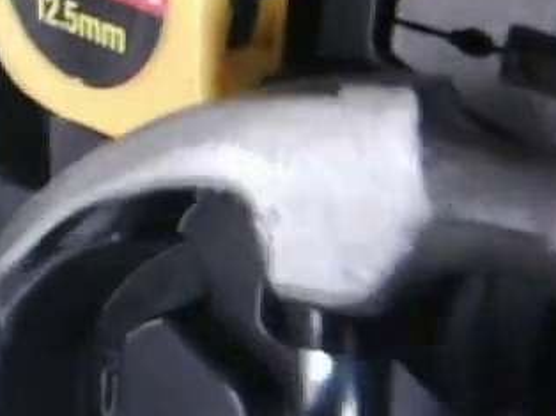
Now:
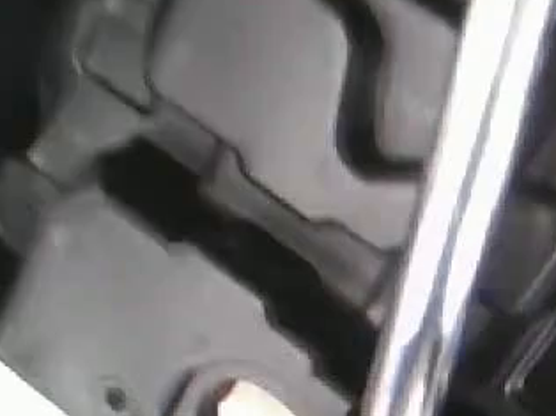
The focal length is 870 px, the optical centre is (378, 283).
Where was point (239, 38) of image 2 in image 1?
[169, 409]
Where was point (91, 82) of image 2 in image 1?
out of view
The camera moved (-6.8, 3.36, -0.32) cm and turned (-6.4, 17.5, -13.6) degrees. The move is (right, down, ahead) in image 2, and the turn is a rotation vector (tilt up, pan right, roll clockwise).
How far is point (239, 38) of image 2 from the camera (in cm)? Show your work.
Same point in image 1: (169, 409)
Lens distortion: small
Corrected for the turn = (169, 409) rotated by (6.4, -17.5, 13.6) degrees = (-156, 228)
Disparity in x = -156 - 239 = -395 px
Pixels from centre = -156 - 378 = -534 px
Depth = (focal length × move right - pixels from centre × move ahead) / disparity = (870 × (-6.8) - (-534) × (-0.32)) / (-395) = (-5916 - 170.88) / (-395) = -6086.88 / (-395) = 15.4 cm
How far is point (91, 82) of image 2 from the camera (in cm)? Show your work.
Same point in image 1: out of view, so can't triangulate
Estimated depth ≈ 19.1 cm
